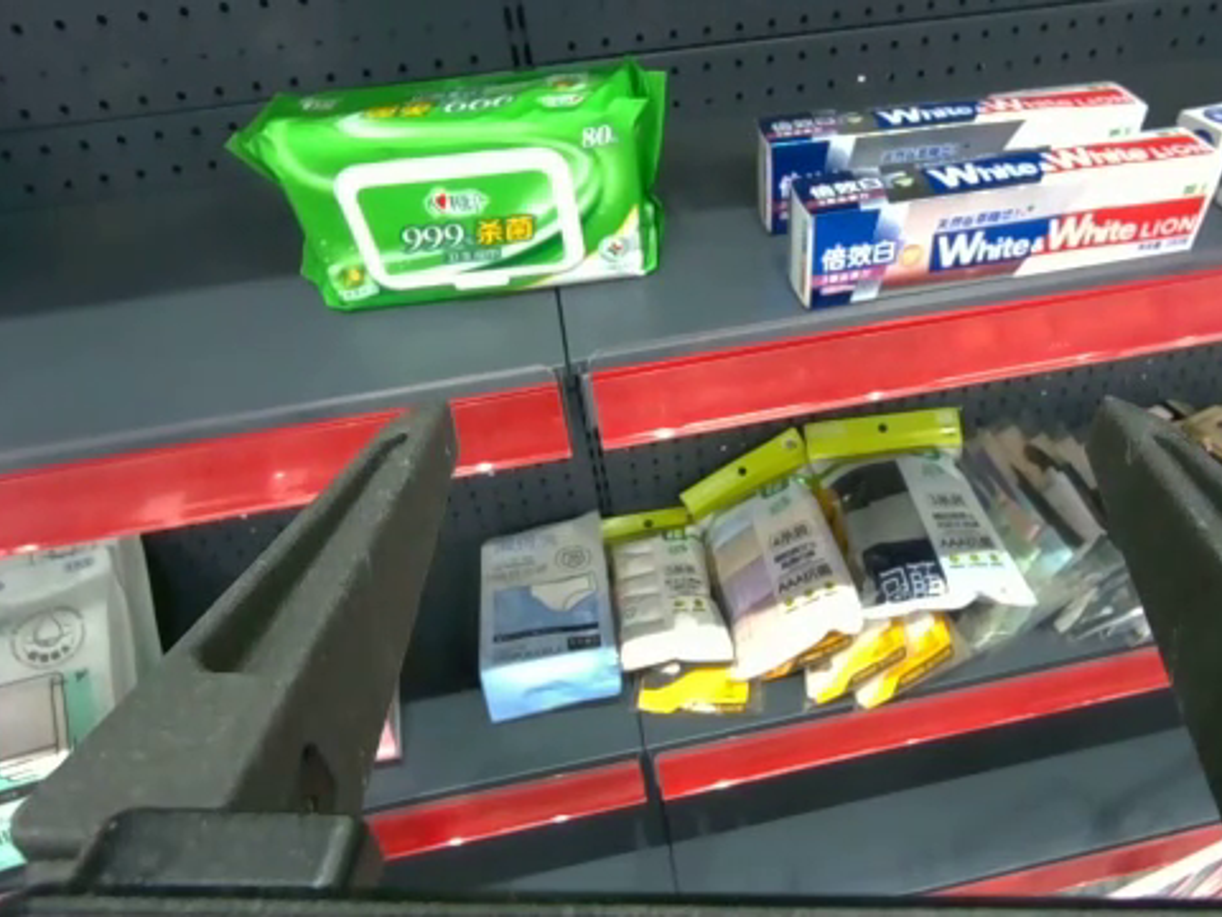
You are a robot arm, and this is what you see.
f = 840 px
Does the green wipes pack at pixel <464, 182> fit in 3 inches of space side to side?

no

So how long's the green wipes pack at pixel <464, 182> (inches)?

approximately 7.2 inches

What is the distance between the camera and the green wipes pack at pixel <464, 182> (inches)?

approximately 16.4 inches

